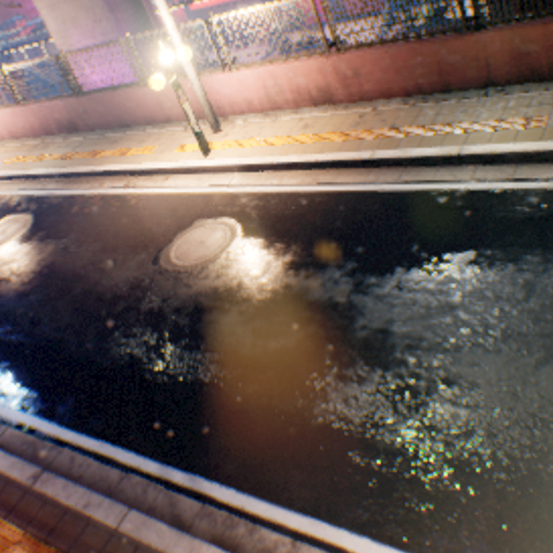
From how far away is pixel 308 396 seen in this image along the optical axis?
23.7 ft

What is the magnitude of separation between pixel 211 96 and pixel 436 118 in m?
5.21

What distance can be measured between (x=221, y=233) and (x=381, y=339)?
3824 millimetres

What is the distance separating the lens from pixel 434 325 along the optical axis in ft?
24.3

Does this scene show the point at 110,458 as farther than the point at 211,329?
No

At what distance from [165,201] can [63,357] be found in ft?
12.9

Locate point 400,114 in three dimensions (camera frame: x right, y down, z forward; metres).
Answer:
(2.11, -2.83, 11.11)

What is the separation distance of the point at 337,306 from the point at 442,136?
3618 millimetres

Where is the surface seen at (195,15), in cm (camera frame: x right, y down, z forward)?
(-540, -1746, 4074)

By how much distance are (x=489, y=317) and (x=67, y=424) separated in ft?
16.6

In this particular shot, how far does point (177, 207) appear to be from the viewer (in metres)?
11.7

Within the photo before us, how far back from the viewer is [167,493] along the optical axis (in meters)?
6.85

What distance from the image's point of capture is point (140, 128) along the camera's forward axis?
15.3 m

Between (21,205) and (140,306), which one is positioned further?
(21,205)

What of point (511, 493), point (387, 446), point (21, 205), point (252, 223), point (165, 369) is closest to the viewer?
point (511, 493)

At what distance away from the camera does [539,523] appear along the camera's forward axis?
18.1 ft

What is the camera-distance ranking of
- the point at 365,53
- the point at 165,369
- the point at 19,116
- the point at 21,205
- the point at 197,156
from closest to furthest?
the point at 165,369
the point at 365,53
the point at 197,156
the point at 21,205
the point at 19,116

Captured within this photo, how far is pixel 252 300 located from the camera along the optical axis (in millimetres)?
8819

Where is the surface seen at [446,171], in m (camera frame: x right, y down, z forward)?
(2.45, -1.59, 9.62)

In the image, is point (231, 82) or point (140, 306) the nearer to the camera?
point (140, 306)

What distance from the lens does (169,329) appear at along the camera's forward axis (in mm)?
8950

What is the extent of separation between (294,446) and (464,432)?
1.60m

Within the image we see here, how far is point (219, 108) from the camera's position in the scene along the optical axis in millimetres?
13742
